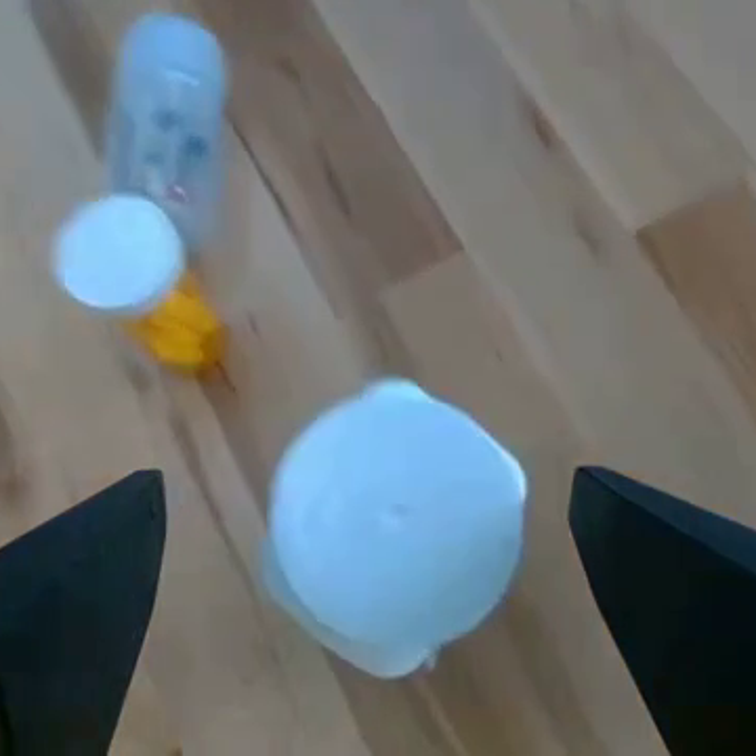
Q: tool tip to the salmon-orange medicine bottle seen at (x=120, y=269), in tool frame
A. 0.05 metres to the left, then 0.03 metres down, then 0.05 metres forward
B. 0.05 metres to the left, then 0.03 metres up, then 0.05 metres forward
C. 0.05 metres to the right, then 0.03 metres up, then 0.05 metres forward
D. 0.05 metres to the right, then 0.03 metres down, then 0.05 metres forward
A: B.
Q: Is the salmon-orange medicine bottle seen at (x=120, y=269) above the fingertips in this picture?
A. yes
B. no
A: A.
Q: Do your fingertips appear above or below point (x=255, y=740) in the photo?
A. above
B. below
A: A.
